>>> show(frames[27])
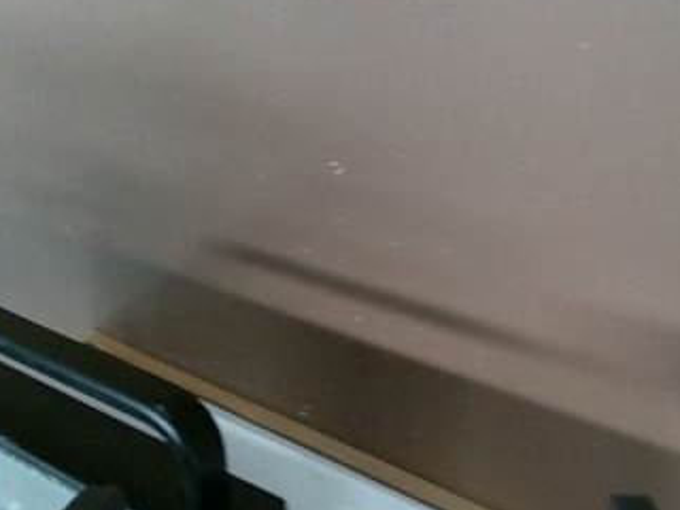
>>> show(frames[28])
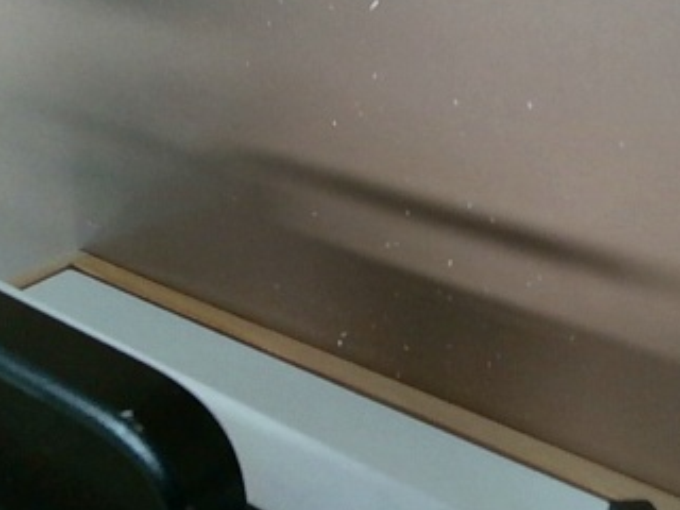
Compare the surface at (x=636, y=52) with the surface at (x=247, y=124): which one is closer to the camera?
The surface at (x=636, y=52)

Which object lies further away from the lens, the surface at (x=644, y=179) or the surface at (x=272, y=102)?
The surface at (x=272, y=102)

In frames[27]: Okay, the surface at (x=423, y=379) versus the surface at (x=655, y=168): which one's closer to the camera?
The surface at (x=655, y=168)

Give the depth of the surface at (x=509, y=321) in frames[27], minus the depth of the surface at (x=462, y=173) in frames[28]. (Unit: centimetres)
7.7 cm

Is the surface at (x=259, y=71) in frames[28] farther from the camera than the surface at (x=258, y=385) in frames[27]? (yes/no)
No

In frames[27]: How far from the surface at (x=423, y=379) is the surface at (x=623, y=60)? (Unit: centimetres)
About 17.0 cm

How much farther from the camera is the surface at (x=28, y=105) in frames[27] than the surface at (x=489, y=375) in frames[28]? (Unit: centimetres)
19.9 cm

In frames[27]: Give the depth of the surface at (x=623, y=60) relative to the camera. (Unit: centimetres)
About 27.5 cm

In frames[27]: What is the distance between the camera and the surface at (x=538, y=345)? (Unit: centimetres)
About 33.3 cm

